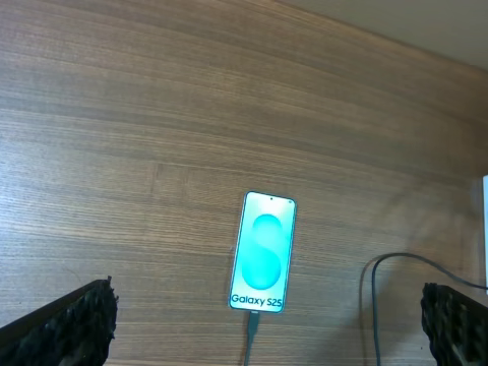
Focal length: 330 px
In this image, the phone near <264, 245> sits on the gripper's left.
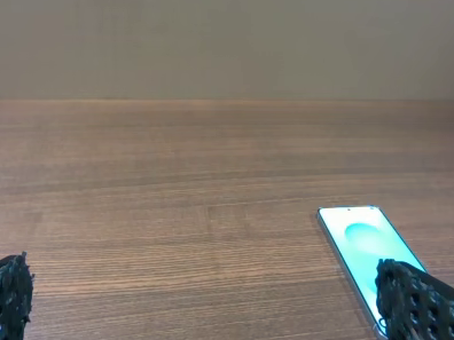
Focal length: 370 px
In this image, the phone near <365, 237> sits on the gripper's right.
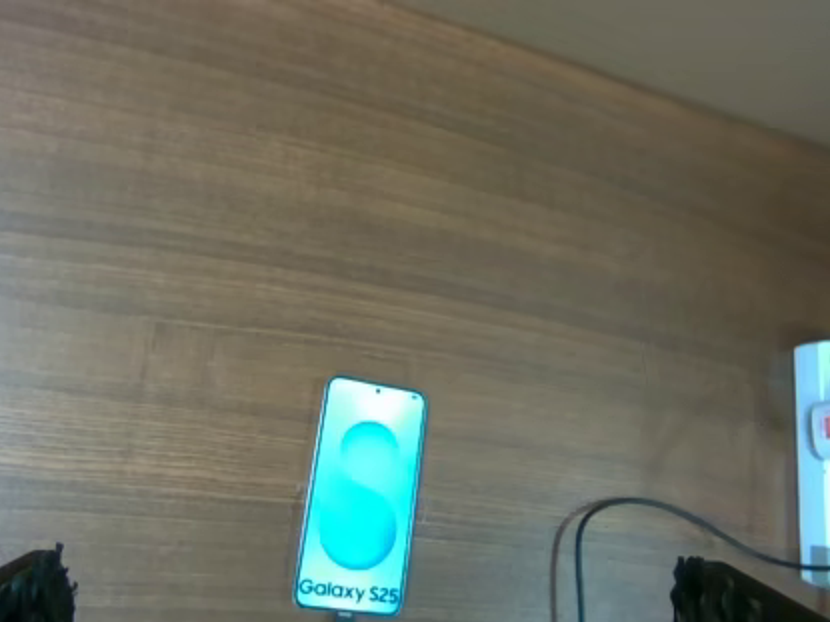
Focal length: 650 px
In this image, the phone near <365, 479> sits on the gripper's left.
